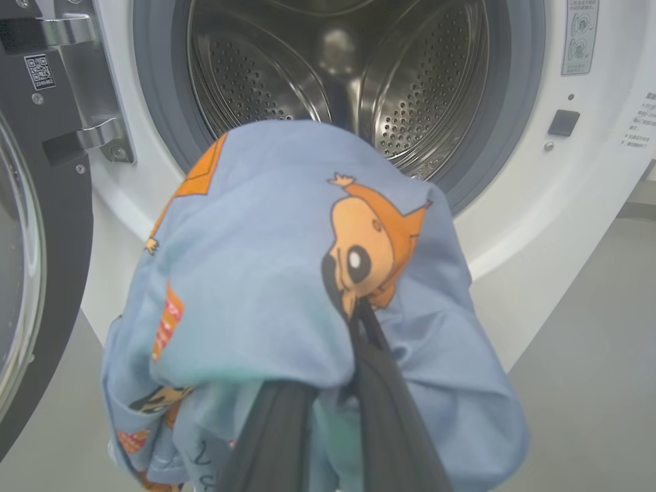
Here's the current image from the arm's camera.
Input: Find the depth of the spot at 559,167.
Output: Roughly 297mm from the viewpoint.
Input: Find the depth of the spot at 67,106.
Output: Roughly 230mm from the viewpoint.
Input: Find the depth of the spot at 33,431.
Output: Roughly 462mm from the viewpoint.
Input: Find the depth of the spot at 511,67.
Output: Roughly 250mm from the viewpoint.
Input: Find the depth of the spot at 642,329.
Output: Roughly 677mm from the viewpoint.
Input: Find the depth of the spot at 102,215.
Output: Roughly 317mm from the viewpoint.
